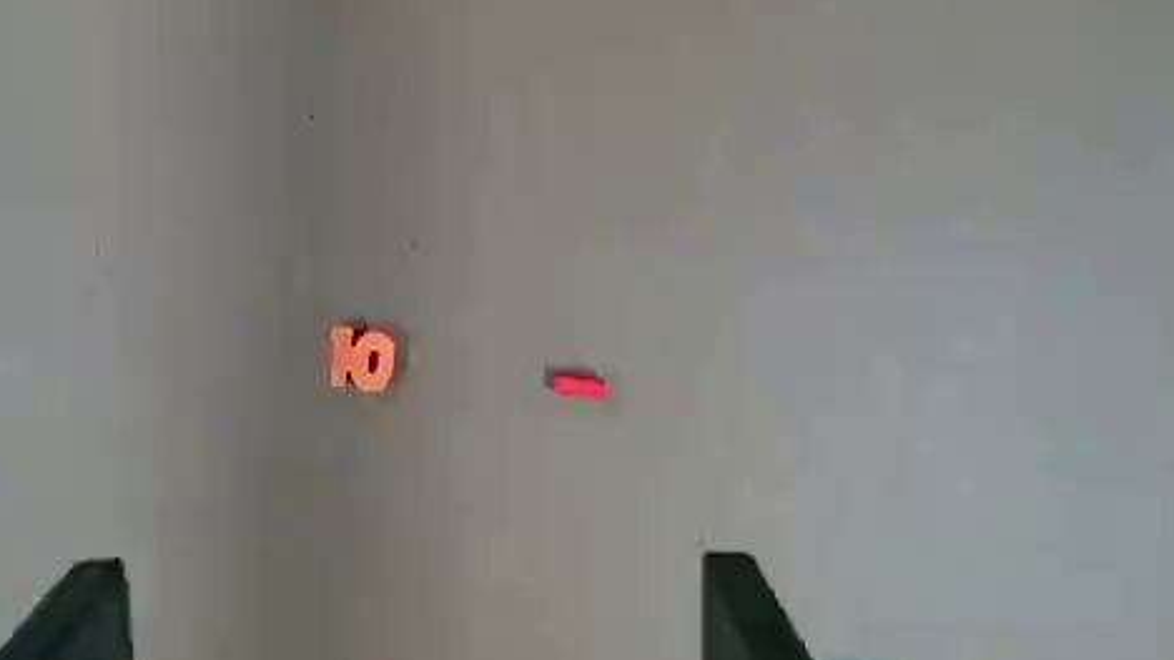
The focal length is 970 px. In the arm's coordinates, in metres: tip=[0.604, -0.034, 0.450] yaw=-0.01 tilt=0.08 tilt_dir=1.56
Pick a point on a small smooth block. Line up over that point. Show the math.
Small smooth block: at (359, 352)
Going straight down, the gripper lands at: (466, 280)
Gap right in the picture ~ -0.066 m
Gap up in the picture ~ -0.044 m
Picture right, in the arm's axes = (cos(yaw), sin(yaw)) = (cos(-0.01), sin(-0.01)) = (1.000, -0.010)
Picture up, in the arm's axes = (-sin(yaw), cos(yaw)) = (0.010, 1.000)
Move = gap right * picture right + gap up * picture up = -0.066 * (1.000, -0.010) + (-0.044) * (0.010, 1.000) = (-0.066, -0.043) m
Target = tip + move = (0.604, -0.034) + (-0.066, -0.043) = (0.538, -0.077) m
Distance to move = sqrt((-0.066)**2 + (-0.043)**2) = 0.079 m
Already lined up (within 0.02 m)? 0.079 >= 0.02, so no
